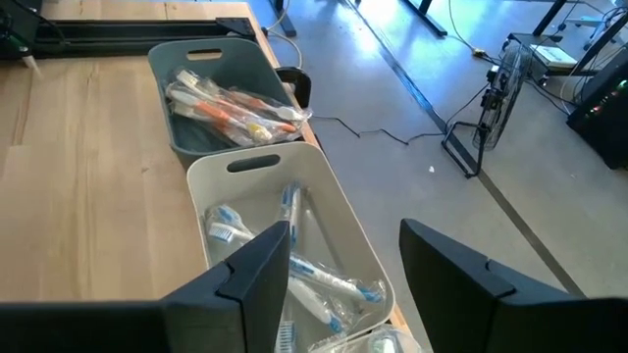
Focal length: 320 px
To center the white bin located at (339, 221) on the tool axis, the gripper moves 0.008 m to the right and 0.101 m down.
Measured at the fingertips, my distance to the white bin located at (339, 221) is 0.217 m.
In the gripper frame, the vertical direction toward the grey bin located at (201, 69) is up.
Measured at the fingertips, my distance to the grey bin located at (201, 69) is 0.414 m.
